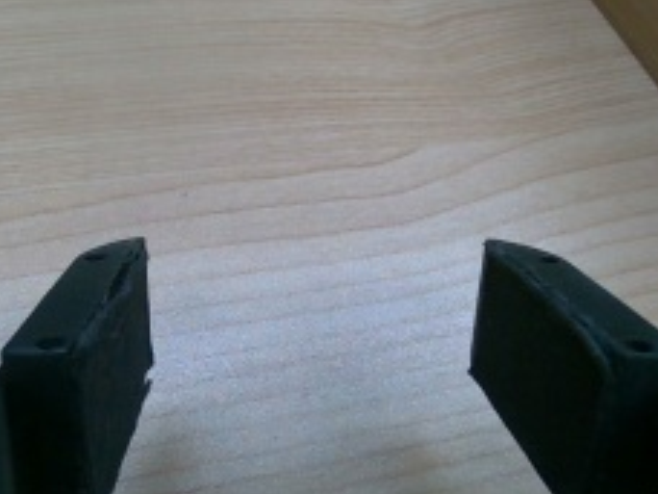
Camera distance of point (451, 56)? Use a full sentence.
Relative to the camera, point (451, 56) sits at a depth of 18.6 cm.
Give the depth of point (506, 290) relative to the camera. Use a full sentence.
In this image, the depth of point (506, 290) is roughly 9.5 cm.
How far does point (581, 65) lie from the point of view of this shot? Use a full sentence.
Point (581, 65) is at a depth of 19.0 cm.
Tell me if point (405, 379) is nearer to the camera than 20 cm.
Yes
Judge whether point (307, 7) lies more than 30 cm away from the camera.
No
